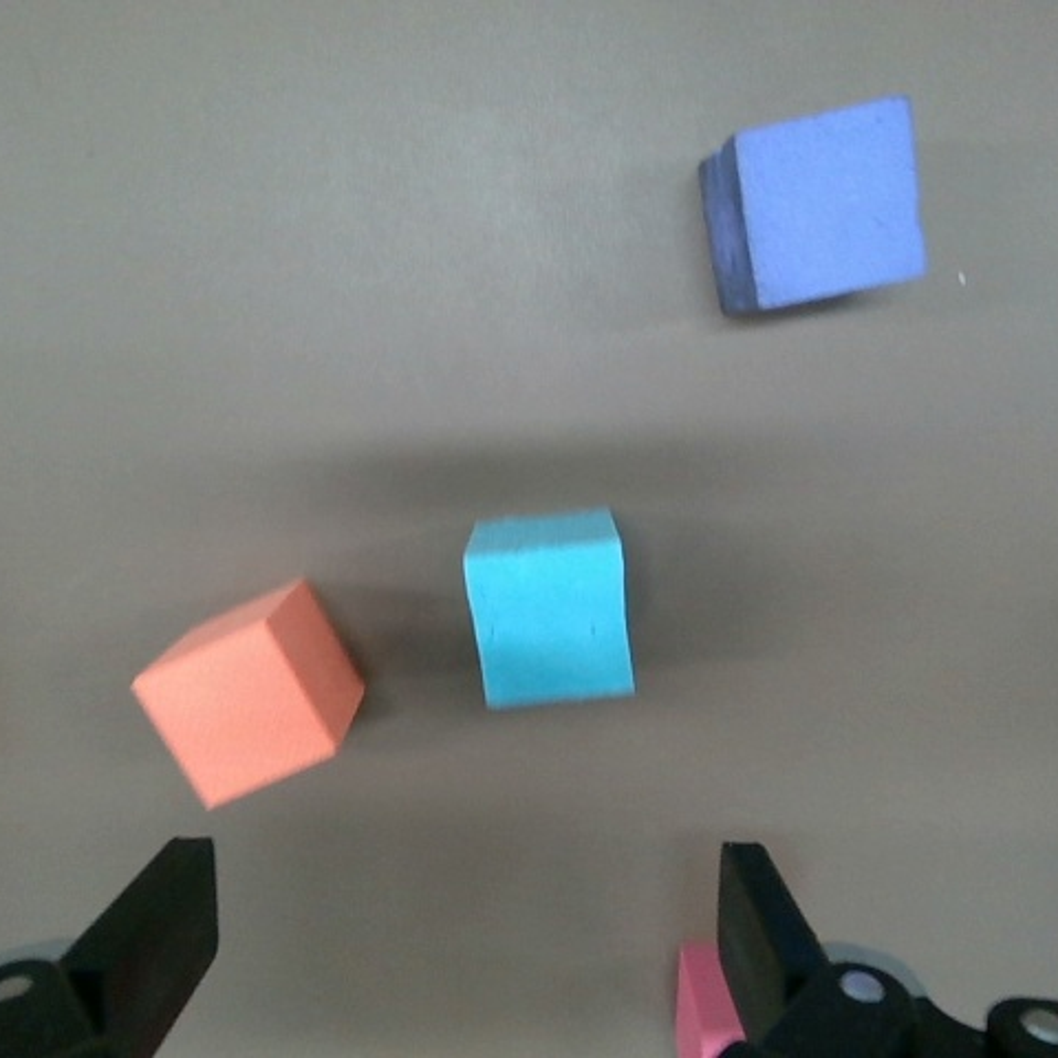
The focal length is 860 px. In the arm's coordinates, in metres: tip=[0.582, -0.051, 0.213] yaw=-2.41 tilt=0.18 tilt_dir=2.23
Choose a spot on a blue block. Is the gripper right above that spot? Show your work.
Blue block: at (545, 578)
Spot straight below the gripper: (502, 589)
Error right in the picture ≈ 0.015 m
Error up in the picture ≈ 0.004 m
Picture right, in the arm's axes = (cos(yaw), sin(yaw)) = (cos(-2.41), sin(-2.41)) = (-0.744, -0.668)
Picture up, in the arm's axes = (-sin(yaw), cos(yaw)) = (0.668, -0.744)
Move = error right × picture right + error up × picture up = 0.015 × (-0.744, -0.668) + 0.004 × (0.668, -0.744) = (-0.008, -0.013) m
New position = tip + move = (0.582, -0.051) + (-0.008, -0.013) = (0.574, -0.064) m
Distance to move = √((-0.008)² + (-0.013)²) = 0.015 m
Lined up (within 0.02 m)? 0.015 < 0.02, so yes
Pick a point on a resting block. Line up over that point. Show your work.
Resting block: at (810, 197)
Spot straight below the gripper: (502, 589)
Error right in the picture ≈ 0.107 m
Error up in the picture ≈ 0.136 m
Picture right, in the arm's axes = (cos(yaw), sin(yaw)) = (cos(-2.41), sin(-2.41)) = (-0.744, -0.668)
Picture up, in the arm's axes = (-sin(yaw), cos(yaw)) = (0.668, -0.744)
Move = error right × picture right + error up × picture up = 0.107 × (-0.744, -0.668) + 0.136 × (0.668, -0.744) = (0.011, -0.173) m
New position = tip + move = (0.582, -0.051) + (0.011, -0.173) = (0.593, -0.224) m
Distance to move = √(0.011² + (-0.173)²) = 0.173 m
Lined up already (within 0.02 m)? 0.173 ≥ 0.02, so no
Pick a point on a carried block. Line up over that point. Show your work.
Carried block: at (706, 1019)
Spot straight below the gripper: (502, 589)
Error right in the picture ≈ 0.087 m
Error up in the picture ≈ -0.213 m
Picture right, in the arm's axes = (cos(yaw), sin(yaw)) = (cos(-2.41), sin(-2.41)) = (-0.744, -0.668)
Picture up, in the arm's axes = (-sin(yaw), cos(yaw)) = (0.668, -0.744)
Move = error right × picture right + error up × picture up = 0.087 × (-0.744, -0.668) + (-0.213) × (0.668, -0.744) = (-0.207, 0.100) m
New position = tip + move = (0.582, -0.051) + (-0.207, 0.100) = (0.375, 0.049) m
Distance to move = √((-0.207)² + 0.100²) = 0.230 m
Lined up already (within 0.02 m)? 0.230 ≥ 0.02, so no
